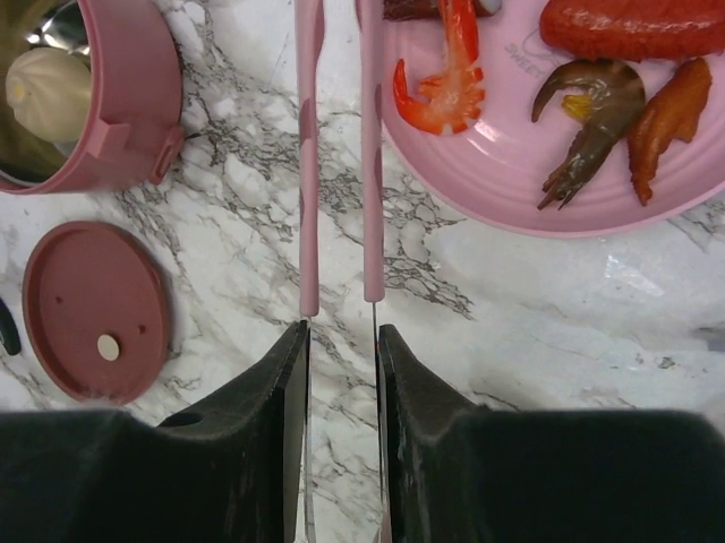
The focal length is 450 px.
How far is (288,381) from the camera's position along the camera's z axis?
0.308 feet

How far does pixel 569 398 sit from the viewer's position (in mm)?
252

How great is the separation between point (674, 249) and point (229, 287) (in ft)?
0.875

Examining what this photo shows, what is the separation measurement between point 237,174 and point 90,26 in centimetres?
10.7

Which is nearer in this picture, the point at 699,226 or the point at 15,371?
the point at 699,226

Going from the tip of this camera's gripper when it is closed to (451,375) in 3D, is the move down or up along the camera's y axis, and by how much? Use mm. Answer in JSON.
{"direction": "down", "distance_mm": 42}

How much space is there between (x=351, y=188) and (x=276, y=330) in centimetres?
11.0

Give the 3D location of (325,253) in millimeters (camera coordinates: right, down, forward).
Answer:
(-26, -13, 281)

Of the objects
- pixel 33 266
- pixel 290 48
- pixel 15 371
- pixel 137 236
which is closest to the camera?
pixel 290 48

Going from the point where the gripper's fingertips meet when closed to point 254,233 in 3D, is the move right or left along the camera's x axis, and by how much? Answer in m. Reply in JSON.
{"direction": "left", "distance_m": 0.068}

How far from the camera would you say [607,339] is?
24.0 centimetres

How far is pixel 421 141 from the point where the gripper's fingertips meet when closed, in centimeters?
13.1

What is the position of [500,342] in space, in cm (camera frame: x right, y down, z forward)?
(7.8, 3.9, 25.8)

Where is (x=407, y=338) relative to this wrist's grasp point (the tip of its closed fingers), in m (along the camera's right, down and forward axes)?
(0.031, 0.020, 0.126)

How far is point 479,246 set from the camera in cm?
25.2

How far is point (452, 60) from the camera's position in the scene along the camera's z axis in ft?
0.728

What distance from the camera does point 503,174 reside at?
23.5 centimetres

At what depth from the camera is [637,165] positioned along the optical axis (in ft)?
0.664

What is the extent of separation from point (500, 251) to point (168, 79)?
22.7 centimetres

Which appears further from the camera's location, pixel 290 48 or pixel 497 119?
pixel 290 48

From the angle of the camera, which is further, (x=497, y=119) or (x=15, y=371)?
(x=15, y=371)

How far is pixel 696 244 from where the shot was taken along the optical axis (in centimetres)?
21.9

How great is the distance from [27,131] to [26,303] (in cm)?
13.9

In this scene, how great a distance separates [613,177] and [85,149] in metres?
0.280

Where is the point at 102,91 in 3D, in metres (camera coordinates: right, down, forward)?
(-0.140, -0.097, 0.233)

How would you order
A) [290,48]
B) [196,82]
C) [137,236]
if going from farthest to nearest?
[137,236], [196,82], [290,48]

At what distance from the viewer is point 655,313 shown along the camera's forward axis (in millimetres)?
231
